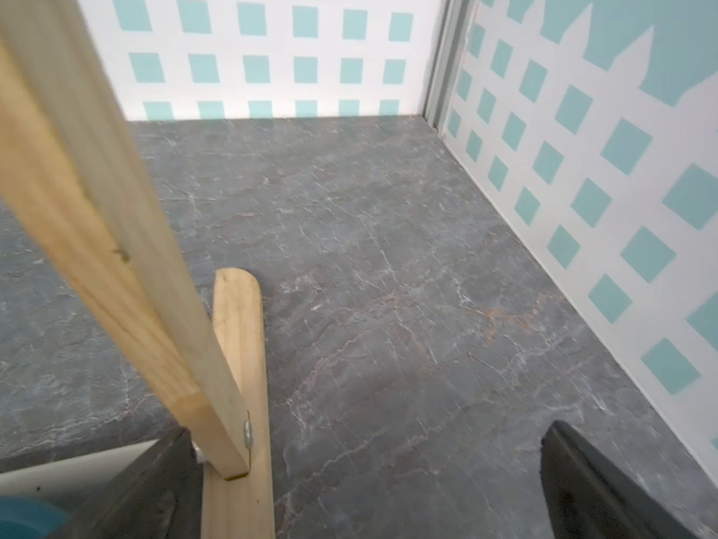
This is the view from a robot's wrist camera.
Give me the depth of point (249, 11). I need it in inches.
about 15.4 in
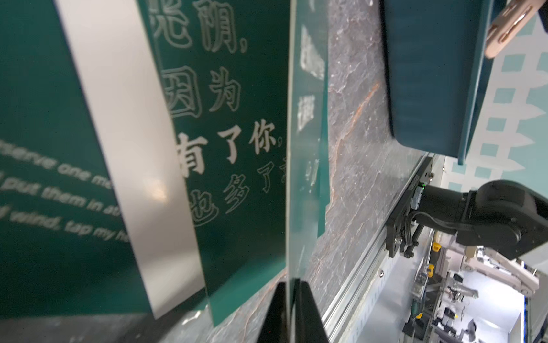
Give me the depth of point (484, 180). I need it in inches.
about 20.0 in
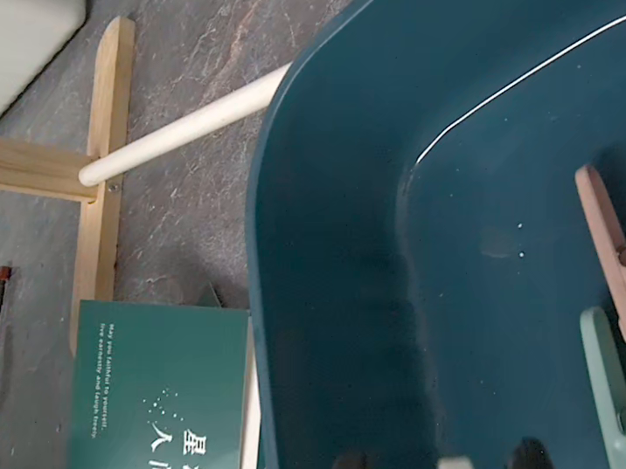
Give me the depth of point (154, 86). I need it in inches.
about 16.6 in
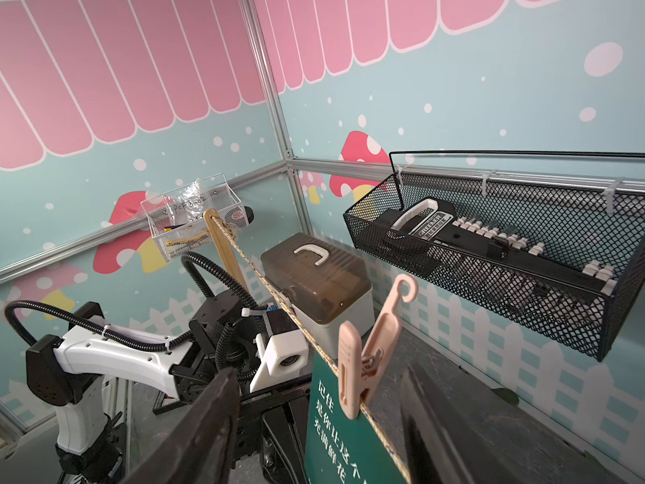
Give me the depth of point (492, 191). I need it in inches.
about 16.6 in
